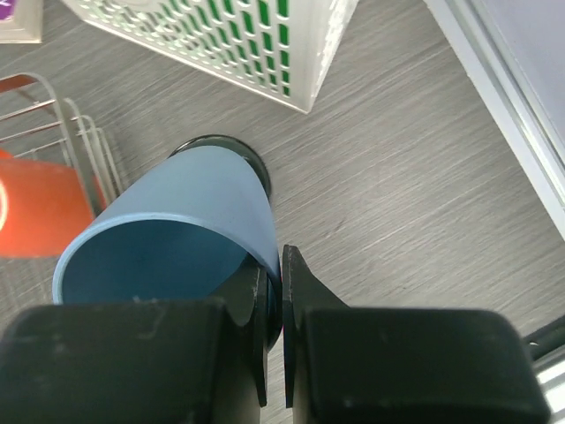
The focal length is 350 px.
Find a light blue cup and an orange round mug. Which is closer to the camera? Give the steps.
Light blue cup: pixel (208, 180), depth ≈ 13.3 cm
Orange round mug: pixel (44, 205), depth ≈ 25.2 cm
Compare the depths: 13.3 < 25.2
Closer to the camera: light blue cup
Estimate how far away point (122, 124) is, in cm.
35.3
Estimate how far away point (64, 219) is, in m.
0.272
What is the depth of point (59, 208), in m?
0.265
